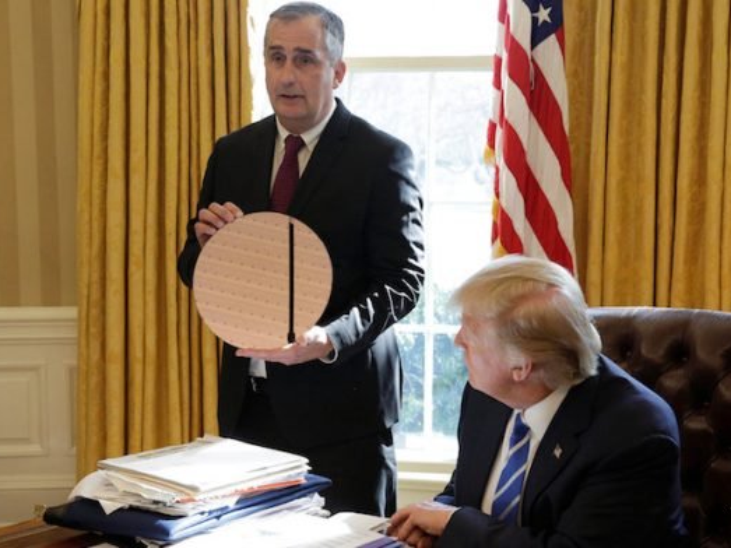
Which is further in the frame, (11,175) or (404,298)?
(11,175)

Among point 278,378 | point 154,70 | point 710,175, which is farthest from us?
point 154,70

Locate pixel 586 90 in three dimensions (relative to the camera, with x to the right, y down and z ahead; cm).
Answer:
(69, -57, 291)

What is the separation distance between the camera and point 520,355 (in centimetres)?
141

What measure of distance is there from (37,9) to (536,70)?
1.86 meters

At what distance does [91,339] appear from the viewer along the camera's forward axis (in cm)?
332

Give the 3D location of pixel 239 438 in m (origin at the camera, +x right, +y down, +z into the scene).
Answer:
(-0.28, 0.36, 2.09)

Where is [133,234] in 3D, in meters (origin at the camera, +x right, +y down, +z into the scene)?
(-0.79, -0.14, 3.25)

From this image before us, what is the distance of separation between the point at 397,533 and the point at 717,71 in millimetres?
1865

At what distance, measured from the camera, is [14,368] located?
11.8 ft

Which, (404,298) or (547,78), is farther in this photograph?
(547,78)

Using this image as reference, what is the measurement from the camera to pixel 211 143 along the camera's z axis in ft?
10.5

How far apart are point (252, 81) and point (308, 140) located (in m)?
1.16

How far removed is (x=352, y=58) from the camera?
3.38 meters

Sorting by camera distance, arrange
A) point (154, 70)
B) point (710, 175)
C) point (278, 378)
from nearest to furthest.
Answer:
point (278, 378) → point (710, 175) → point (154, 70)

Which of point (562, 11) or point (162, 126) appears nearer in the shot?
point (562, 11)

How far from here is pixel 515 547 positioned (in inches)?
51.7

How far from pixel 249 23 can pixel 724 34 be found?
58.6 inches

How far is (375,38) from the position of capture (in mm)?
3418

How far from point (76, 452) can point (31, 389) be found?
0.30 m

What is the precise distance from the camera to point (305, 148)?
2.05m

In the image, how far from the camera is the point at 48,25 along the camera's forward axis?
3448 mm

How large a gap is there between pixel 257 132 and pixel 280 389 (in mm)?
582
